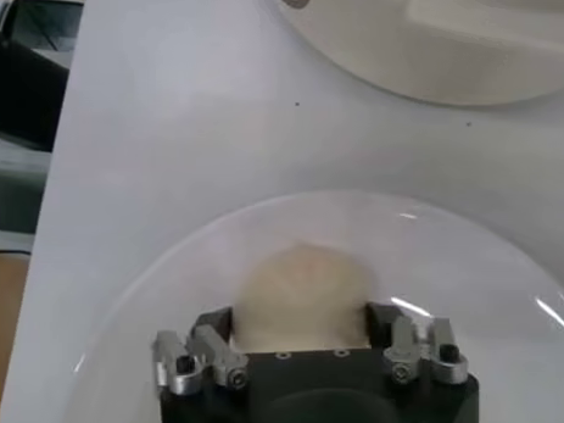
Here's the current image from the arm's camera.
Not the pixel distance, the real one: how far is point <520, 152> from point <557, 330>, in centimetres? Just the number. 11.1
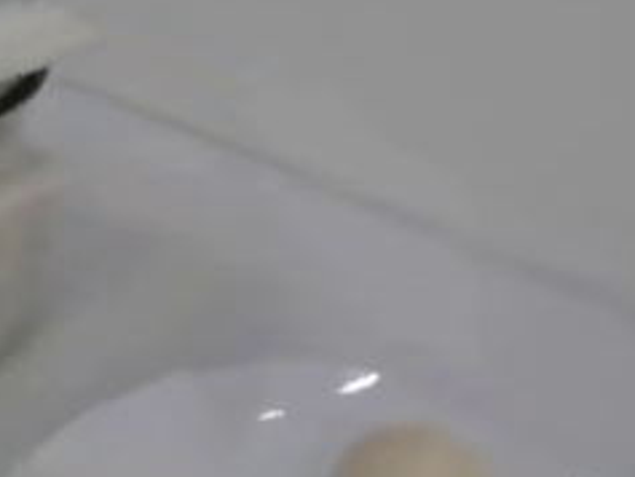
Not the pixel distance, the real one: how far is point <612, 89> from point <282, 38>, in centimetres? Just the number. 24.9
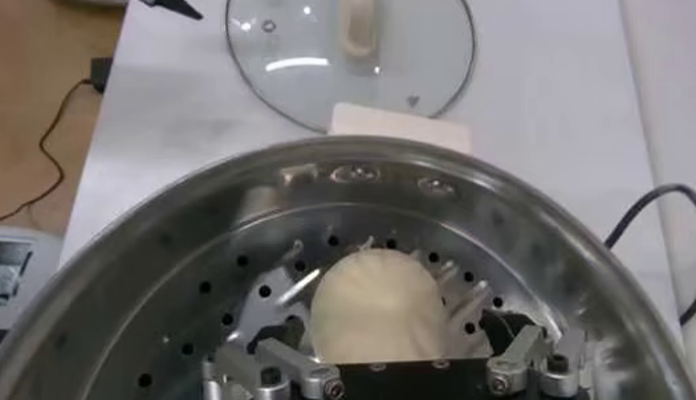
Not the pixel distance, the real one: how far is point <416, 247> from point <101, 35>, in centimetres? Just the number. 146.9
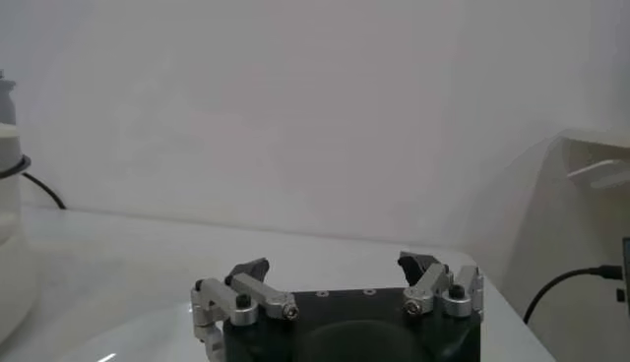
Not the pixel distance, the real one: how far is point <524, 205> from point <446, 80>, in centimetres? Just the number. 23.8
